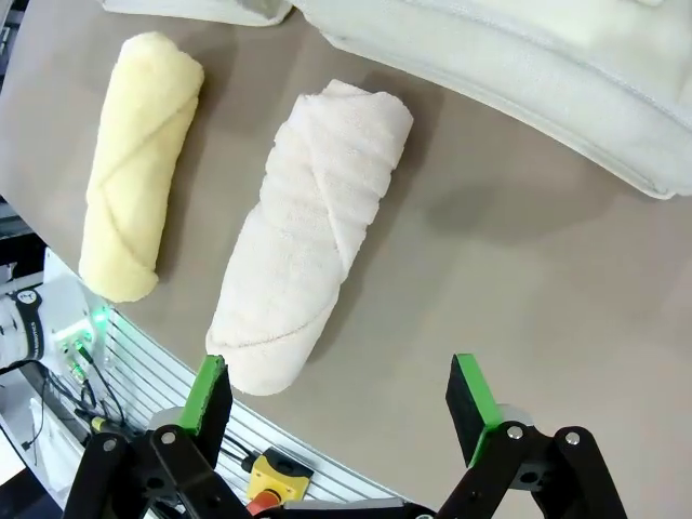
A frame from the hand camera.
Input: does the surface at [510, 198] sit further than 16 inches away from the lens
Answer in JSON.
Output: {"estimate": false}
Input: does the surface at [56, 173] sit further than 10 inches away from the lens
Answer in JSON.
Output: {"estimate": true}
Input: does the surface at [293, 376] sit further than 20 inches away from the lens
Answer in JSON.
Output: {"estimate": false}
